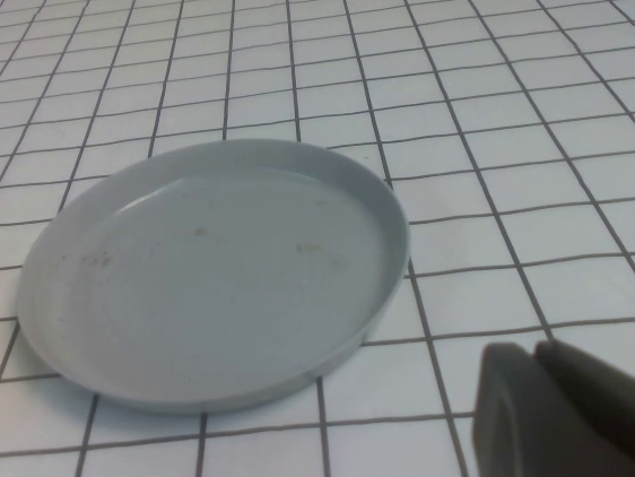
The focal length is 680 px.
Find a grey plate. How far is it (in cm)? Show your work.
Pixel: (218, 271)
Edge pixels: (17, 305), (409, 249)
Size in the image = √((409 - 17)² + (305 - 249)²) = 396 px
True size ≈ 19.7 cm
Depth = focal length · true size / size in the image = 680 · 19.7 / 396 = 33.8 cm
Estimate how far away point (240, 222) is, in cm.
39.7
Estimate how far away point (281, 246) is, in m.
0.38
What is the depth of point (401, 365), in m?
0.31
